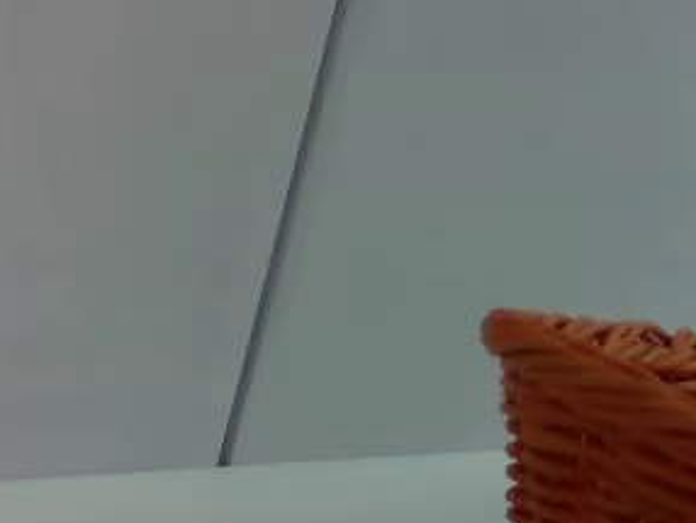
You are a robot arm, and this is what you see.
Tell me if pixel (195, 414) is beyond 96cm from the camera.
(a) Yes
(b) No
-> b
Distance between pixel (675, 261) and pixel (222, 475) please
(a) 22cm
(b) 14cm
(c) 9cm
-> a
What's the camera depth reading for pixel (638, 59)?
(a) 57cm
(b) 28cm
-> a
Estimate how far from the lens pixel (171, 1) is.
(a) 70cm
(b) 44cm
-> b
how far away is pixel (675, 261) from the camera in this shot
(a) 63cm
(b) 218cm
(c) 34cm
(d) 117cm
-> a
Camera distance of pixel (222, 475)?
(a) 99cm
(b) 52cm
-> b
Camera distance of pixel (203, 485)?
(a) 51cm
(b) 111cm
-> a
